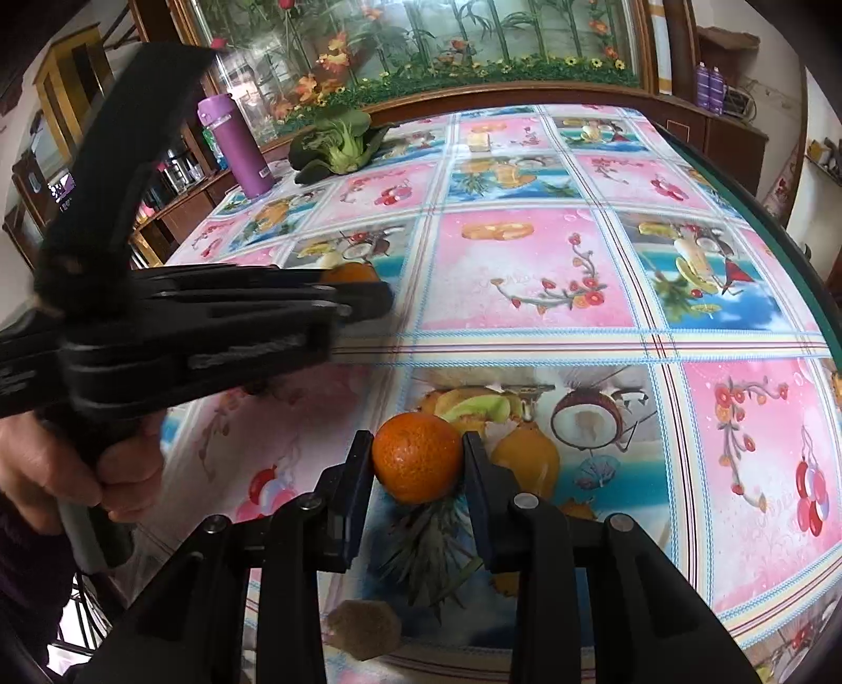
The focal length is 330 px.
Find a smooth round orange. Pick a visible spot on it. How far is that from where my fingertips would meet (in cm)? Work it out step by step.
Where the fingertips would meet: at (420, 445), depth ≈ 12.9 cm
Smooth round orange: at (416, 450), depth ≈ 10.2 cm
Forward = object depth − fingertip depth = 10.2 − 12.9 = -2.7 cm
Right of the fingertips ≈ -0.1 cm
Down from the fingertips ≈ -0.6 cm
Straight-line distance = √(forward² + right² + down²) = √((-2.7)² + (-0.1)² + (-0.6)²) = 2.8 cm
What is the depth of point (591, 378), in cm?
13.6
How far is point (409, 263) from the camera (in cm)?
22.2
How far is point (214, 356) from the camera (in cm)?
7.0
